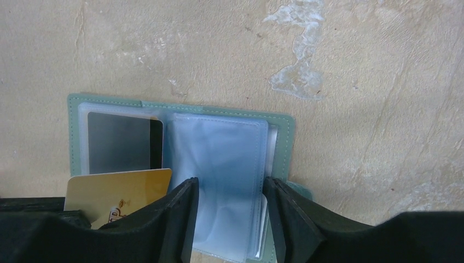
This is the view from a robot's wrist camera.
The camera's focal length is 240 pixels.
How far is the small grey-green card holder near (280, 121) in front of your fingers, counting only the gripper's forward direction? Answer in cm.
3.1 cm

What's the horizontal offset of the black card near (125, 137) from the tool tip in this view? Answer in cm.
left 7.1 cm

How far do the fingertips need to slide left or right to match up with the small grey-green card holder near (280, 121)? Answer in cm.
right 3.1 cm

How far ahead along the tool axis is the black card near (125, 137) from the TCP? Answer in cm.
3.1 cm

